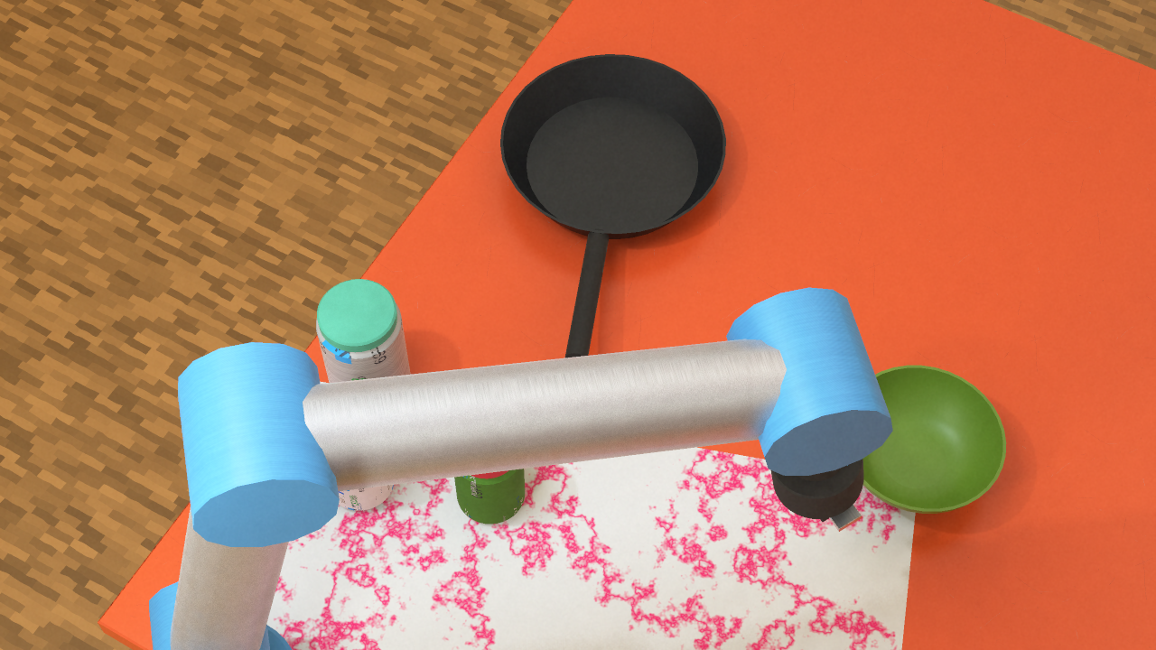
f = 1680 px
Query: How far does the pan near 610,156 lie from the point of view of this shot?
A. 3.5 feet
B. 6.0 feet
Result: B
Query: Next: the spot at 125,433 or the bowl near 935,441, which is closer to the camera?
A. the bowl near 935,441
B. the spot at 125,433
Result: A
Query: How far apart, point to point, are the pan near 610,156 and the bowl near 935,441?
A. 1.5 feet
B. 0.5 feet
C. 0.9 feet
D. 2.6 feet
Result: A
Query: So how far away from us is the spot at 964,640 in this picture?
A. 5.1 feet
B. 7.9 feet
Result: A
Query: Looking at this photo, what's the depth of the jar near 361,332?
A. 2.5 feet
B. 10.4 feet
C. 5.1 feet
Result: C
